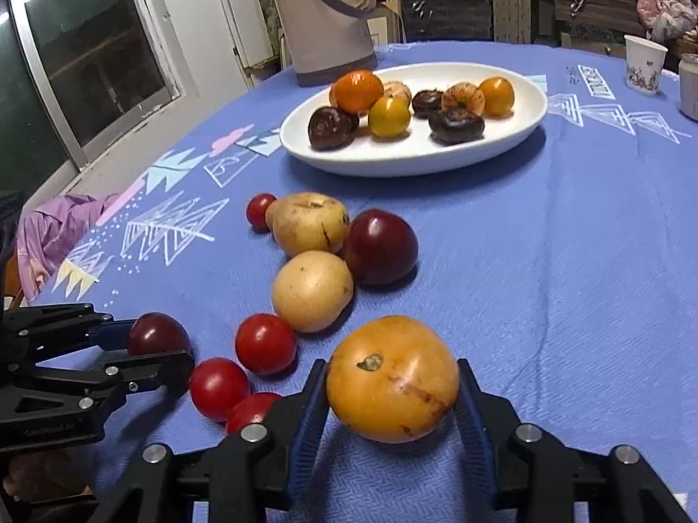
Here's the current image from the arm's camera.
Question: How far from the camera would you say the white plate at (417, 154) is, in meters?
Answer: About 0.208 meters

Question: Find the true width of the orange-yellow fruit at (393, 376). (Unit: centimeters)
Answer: About 4.1 centimeters

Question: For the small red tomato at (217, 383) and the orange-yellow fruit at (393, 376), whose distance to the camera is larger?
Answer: The small red tomato

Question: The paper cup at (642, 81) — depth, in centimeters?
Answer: About 33.2 centimeters

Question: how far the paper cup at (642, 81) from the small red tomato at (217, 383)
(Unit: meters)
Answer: About 0.606 meters

